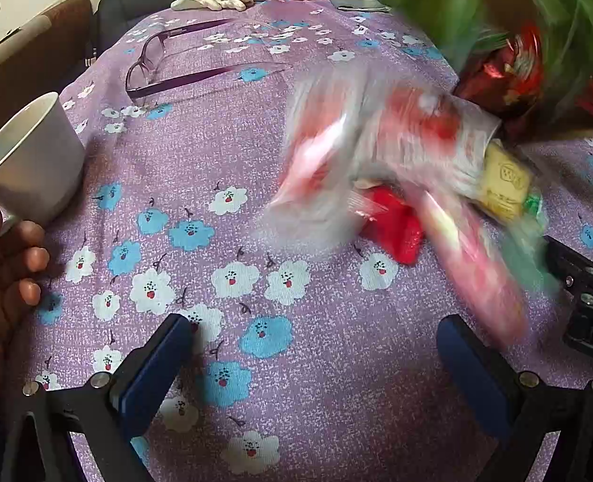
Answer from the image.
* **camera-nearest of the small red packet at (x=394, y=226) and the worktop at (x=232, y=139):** the small red packet
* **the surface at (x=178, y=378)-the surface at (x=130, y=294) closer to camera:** the surface at (x=178, y=378)
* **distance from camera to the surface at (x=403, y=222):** 12.4 cm
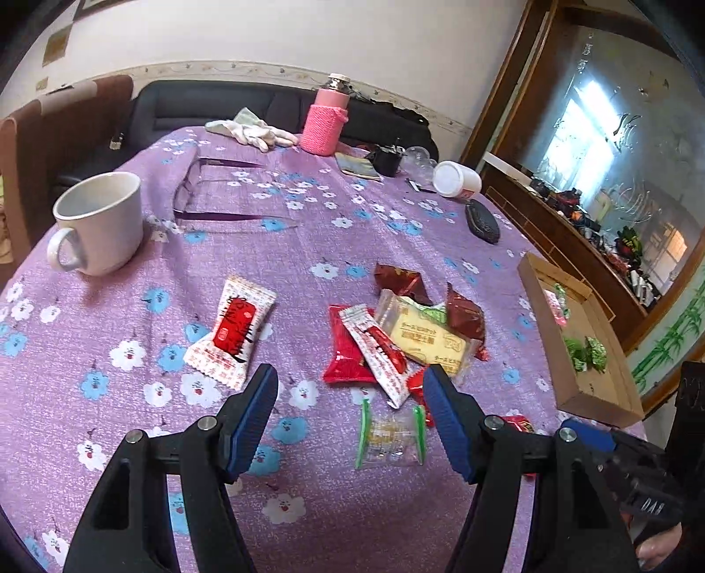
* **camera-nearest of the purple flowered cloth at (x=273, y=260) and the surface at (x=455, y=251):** the purple flowered cloth at (x=273, y=260)
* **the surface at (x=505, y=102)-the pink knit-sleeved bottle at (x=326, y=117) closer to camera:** the pink knit-sleeved bottle at (x=326, y=117)
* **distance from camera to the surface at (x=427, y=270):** 30.2 cm
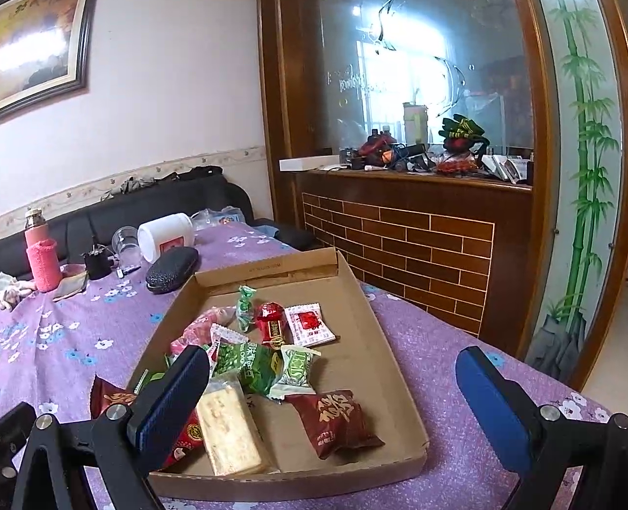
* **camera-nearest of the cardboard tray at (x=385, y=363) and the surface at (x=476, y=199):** the cardboard tray at (x=385, y=363)
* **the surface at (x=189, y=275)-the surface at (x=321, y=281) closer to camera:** the surface at (x=321, y=281)
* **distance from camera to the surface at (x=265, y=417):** 19.9 cm
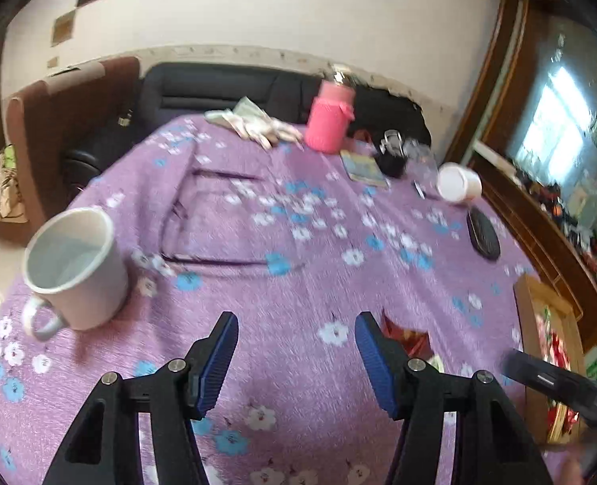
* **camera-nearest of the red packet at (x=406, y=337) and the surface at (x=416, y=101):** the red packet at (x=406, y=337)
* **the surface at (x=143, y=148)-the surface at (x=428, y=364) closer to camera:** the surface at (x=428, y=364)
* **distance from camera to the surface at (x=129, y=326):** 14.7 cm
